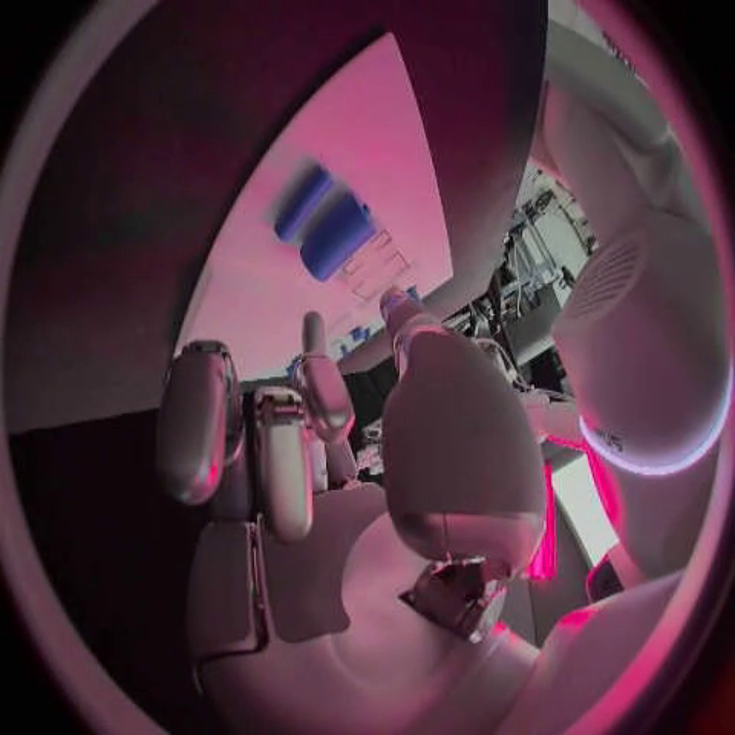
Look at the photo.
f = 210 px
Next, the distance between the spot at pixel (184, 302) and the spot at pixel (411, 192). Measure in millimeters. The distance is about 217mm.
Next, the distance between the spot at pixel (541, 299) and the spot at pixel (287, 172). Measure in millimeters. The distance is about 1778mm.
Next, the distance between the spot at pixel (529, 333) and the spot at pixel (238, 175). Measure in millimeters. The distance is about 1734mm.
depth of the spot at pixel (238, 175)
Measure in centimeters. The spot at pixel (238, 175) sits about 8.9cm away.
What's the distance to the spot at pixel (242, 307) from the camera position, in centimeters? The spot at pixel (242, 307) sits about 18.6cm away.
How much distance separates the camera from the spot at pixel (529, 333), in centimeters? It's roughly 122.8cm from the lens.
